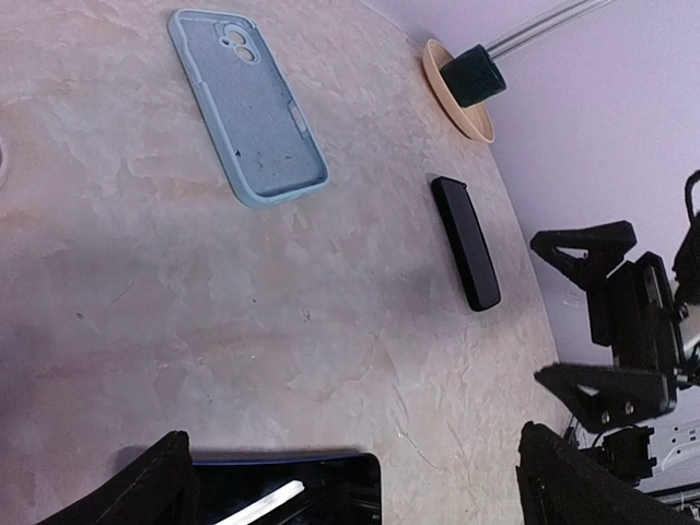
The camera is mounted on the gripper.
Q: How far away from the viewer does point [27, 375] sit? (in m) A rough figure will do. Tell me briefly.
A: The estimated depth of point [27, 375] from the camera is 0.10 meters.
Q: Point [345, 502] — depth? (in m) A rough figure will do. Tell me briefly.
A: Looking through the camera, point [345, 502] is about 0.18 meters away.
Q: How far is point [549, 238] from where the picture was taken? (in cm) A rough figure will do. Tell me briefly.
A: Along the camera's viewing axis, point [549, 238] is 24 centimeters out.
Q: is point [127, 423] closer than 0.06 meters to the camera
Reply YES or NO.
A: NO
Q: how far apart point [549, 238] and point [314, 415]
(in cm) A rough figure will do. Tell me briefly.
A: The Euclidean distance from point [549, 238] to point [314, 415] measures 19 centimeters.
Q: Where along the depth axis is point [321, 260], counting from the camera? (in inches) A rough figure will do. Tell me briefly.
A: Point [321, 260] sits 10 inches from the camera.
